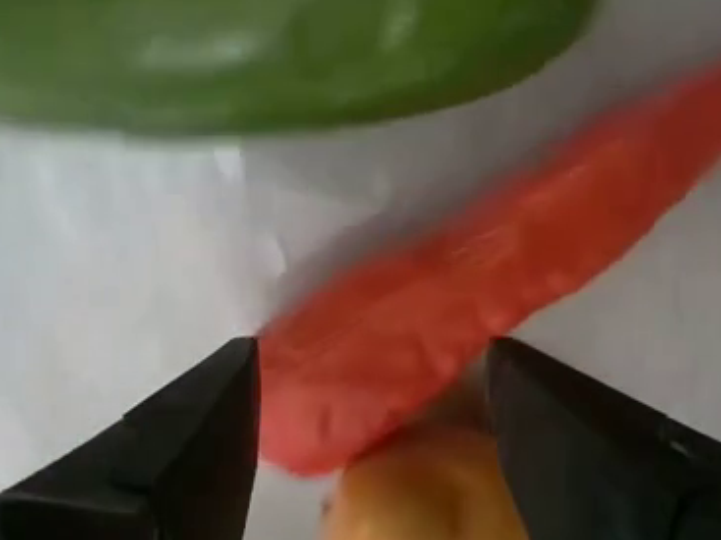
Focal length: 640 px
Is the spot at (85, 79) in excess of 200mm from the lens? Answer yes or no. no
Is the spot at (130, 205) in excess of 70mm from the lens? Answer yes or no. yes
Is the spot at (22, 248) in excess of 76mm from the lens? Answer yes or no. yes
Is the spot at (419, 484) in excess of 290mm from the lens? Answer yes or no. no
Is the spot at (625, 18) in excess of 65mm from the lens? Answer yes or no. yes
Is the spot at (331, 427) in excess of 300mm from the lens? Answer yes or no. no
